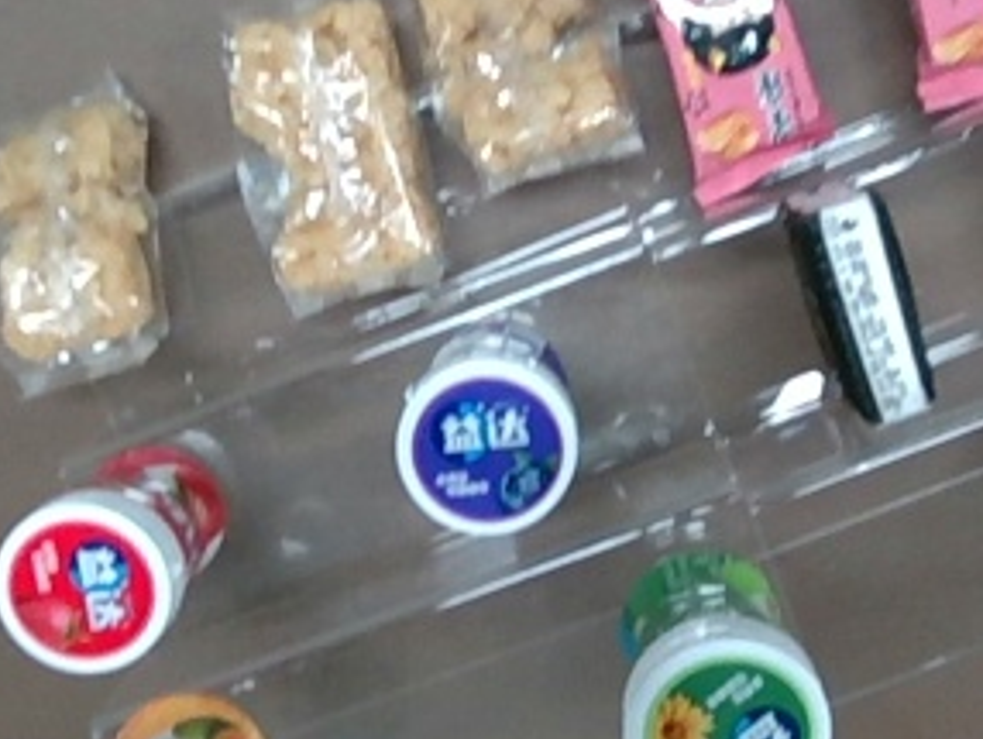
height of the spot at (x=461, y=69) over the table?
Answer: Its height is 3.8 cm.
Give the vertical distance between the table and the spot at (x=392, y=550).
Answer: It's 0.0 cm up.
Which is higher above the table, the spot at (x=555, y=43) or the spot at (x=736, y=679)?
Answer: The spot at (x=736, y=679) is higher.
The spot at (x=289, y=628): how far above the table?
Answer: It's 0.0 cm up.
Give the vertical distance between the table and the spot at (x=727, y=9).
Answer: It's 6.7 cm up.
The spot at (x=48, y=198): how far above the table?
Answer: It's 4.0 cm up.
